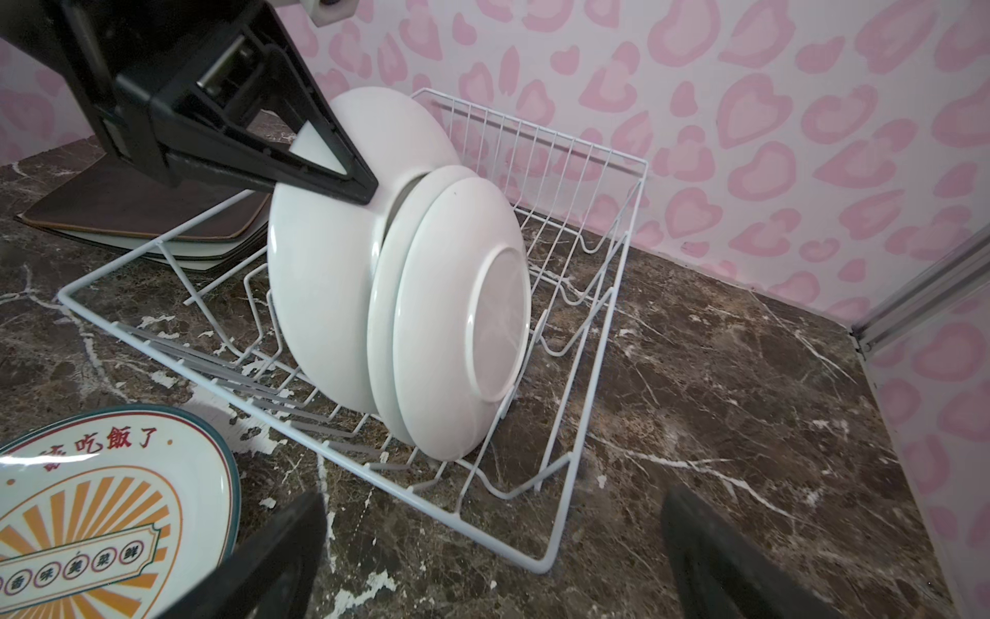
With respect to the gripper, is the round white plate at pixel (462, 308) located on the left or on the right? left
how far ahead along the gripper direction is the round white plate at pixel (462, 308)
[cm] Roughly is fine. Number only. 13
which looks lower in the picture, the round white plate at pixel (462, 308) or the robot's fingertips the robot's fingertips
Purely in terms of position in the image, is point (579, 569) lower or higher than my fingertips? lower
